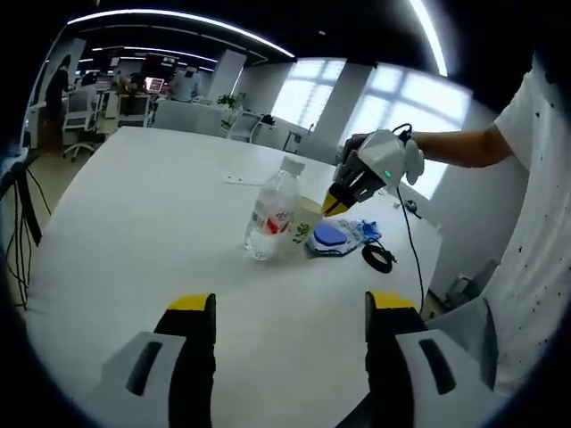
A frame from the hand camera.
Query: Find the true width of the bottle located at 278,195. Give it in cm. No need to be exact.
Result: Best guess: 6 centimetres.
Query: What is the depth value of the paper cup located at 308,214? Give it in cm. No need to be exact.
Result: The camera is 32 centimetres from the paper cup located at 308,214.
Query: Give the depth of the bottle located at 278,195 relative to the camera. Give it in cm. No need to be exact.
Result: About 26 centimetres.
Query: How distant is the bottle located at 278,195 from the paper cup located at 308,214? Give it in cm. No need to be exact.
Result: approx 8 centimetres
